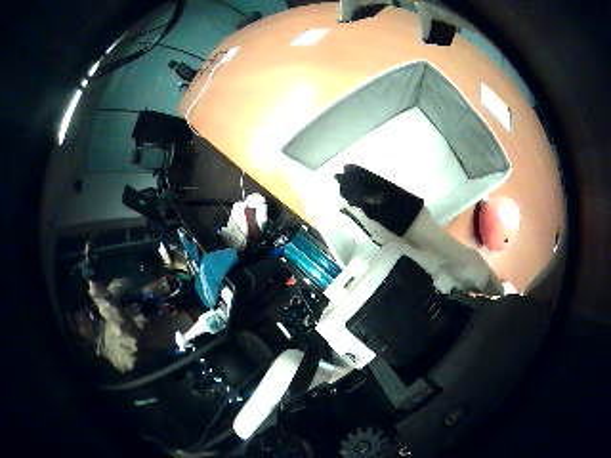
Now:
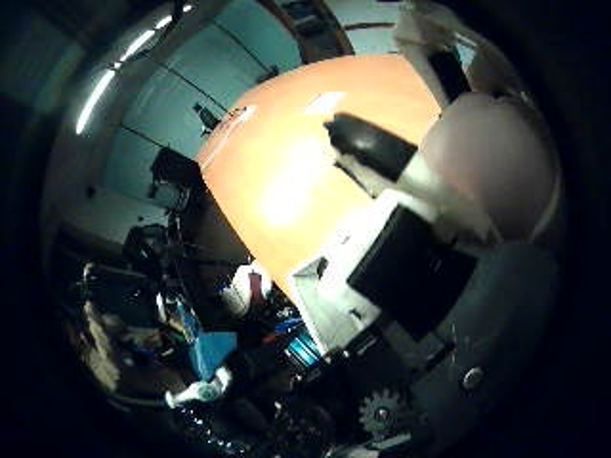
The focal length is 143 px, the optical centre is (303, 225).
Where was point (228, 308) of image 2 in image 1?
[228, 244]
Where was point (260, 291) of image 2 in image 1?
[257, 224]
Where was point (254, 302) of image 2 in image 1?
[252, 235]
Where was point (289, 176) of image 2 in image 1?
[276, 97]
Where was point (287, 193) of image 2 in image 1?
[275, 111]
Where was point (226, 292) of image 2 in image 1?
[224, 231]
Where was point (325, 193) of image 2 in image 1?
[311, 106]
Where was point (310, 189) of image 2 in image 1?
[296, 105]
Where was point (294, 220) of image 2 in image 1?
[283, 132]
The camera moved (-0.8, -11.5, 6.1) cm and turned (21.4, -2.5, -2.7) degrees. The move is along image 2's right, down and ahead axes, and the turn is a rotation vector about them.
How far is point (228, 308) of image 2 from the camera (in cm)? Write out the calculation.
In image 1: (228, 244)
Lens distortion: too large to triangulate
Depth ≈ 101.1 cm
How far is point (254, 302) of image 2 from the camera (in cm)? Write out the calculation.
In image 1: (252, 235)
Lens distortion: too large to triangulate
Depth ≈ 95.0 cm
